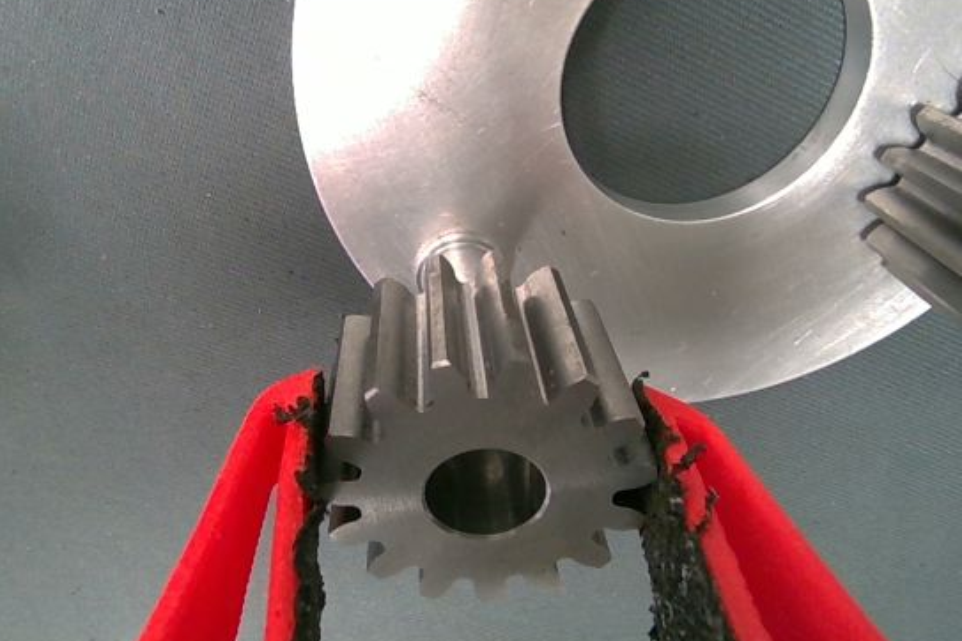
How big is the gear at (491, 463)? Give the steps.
Actual size ≈ 4.5 cm
Edges: (484, 255), (496, 593)
Apparent size = sqrt((496 - 484)^2 + (593 - 255)^2) = 338 px
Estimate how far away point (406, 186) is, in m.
0.123
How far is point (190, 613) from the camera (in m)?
0.060
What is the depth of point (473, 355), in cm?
8.2
